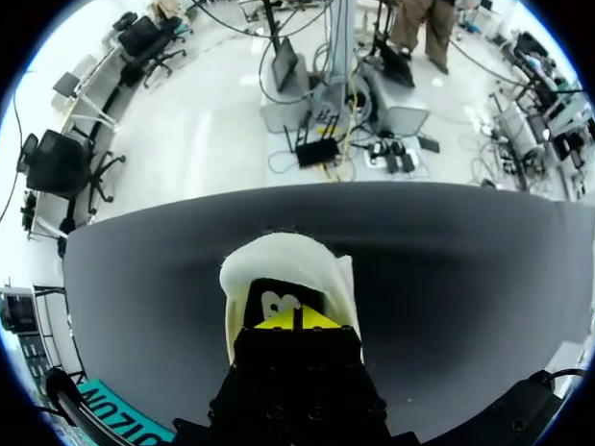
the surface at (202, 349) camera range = 18.0 cm
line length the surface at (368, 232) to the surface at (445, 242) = 8.9 cm
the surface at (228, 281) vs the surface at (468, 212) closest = The surface at (228, 281)
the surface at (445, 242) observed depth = 17.1 cm
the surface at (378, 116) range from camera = 82.4 cm
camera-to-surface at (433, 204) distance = 18.1 cm
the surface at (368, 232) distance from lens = 18.5 cm
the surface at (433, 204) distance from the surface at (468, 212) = 5.4 cm
